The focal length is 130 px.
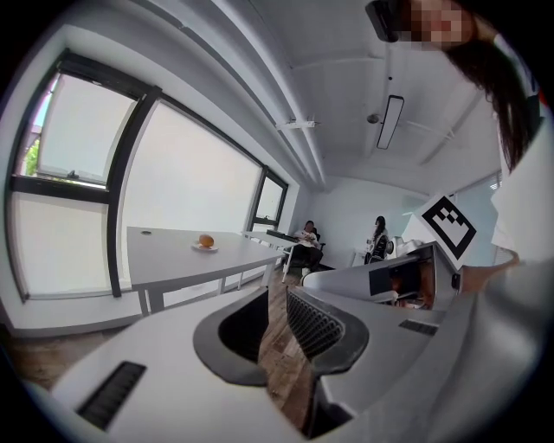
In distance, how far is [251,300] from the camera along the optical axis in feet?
0.257

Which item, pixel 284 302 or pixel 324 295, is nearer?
pixel 324 295

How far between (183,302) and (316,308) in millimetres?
1566

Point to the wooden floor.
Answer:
[282,381]

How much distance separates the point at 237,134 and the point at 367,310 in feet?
5.230

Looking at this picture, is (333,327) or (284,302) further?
(284,302)

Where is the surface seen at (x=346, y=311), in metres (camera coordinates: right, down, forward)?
(0.041, 0.054, 0.064)

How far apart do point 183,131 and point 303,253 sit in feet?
8.609

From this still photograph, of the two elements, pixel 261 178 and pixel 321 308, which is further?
pixel 261 178

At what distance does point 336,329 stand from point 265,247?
1.007 meters

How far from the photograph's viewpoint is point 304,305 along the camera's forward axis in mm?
79

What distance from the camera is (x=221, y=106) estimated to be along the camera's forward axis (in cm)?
84.8

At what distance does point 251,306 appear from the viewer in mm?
77

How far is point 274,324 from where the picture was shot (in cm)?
115.6

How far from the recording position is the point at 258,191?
6.290ft

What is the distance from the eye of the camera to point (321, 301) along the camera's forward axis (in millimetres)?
78

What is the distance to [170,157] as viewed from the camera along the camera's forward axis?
855mm

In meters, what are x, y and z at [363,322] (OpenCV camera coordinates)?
(0.045, 0.053, 0.051)
